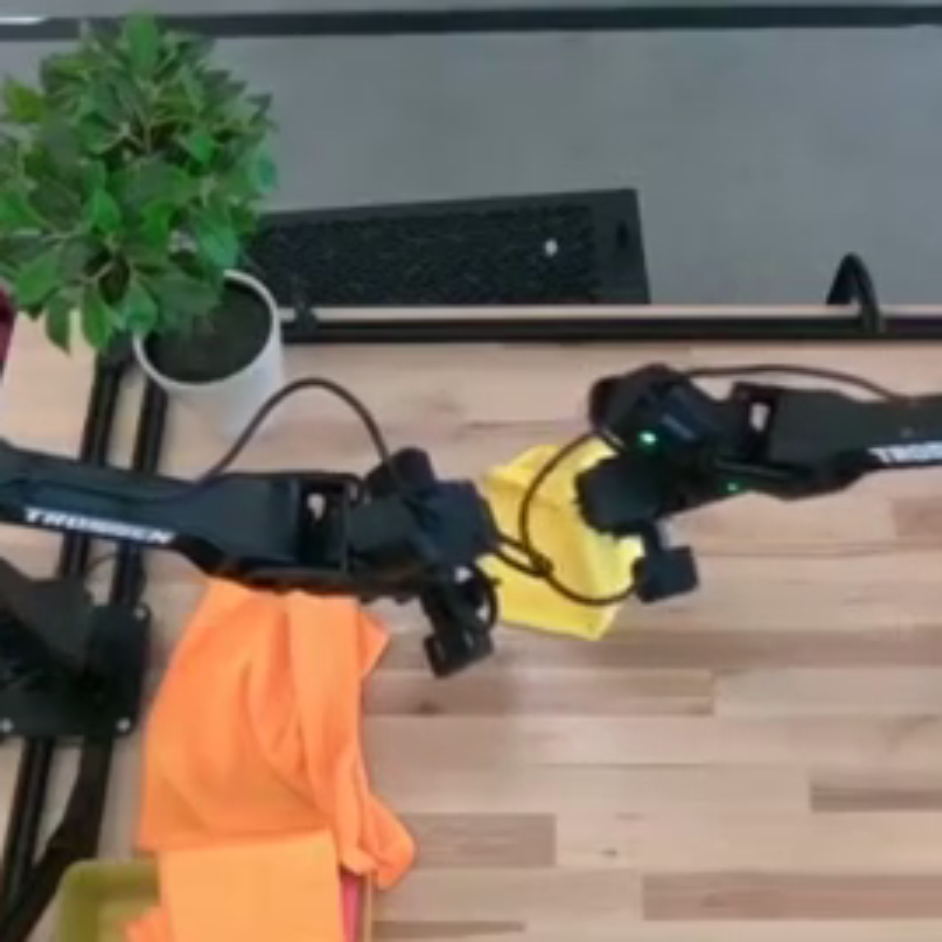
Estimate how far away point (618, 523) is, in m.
0.883
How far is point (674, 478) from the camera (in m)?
0.892
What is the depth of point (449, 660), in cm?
86.6
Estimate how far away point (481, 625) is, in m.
0.873
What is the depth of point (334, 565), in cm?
76.7
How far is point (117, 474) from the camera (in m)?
0.717
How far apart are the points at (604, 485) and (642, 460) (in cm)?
4.1
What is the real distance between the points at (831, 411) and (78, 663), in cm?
63.2
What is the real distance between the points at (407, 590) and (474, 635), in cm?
6.3
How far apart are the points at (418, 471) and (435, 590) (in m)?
0.099
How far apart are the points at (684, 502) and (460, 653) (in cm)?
21.5
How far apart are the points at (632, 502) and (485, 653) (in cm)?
16.7
